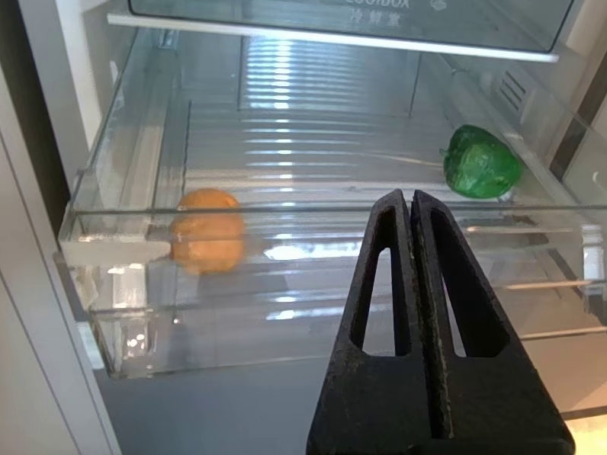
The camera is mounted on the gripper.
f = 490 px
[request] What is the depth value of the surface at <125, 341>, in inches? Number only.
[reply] 14.1
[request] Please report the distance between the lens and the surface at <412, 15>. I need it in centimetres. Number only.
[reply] 48.5
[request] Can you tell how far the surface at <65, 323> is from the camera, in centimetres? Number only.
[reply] 72.9
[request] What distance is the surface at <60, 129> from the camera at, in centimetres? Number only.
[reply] 50.7
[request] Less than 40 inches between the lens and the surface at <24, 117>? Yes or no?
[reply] yes
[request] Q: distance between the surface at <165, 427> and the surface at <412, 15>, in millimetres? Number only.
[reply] 666
